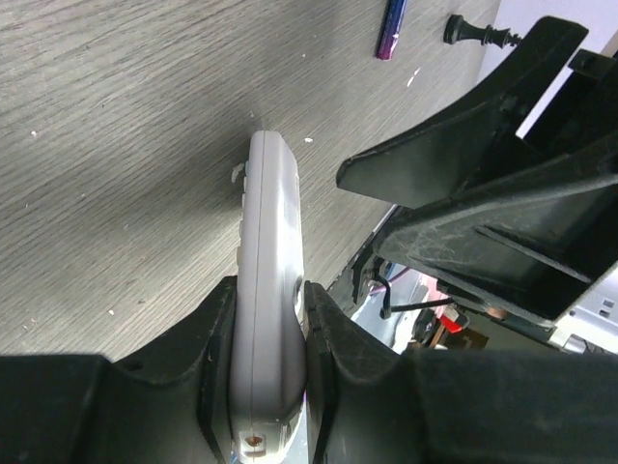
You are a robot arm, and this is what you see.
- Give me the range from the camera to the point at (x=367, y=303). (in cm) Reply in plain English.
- From the viewpoint of this photo, the point at (x=367, y=303) is 53.2 cm away.
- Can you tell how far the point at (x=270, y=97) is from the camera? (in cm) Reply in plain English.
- The camera sees the point at (x=270, y=97) at a depth of 19.7 cm.
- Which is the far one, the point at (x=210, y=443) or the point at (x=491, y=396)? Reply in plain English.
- Comparing the point at (x=210, y=443) with the point at (x=491, y=396), the object at greater depth is the point at (x=210, y=443).
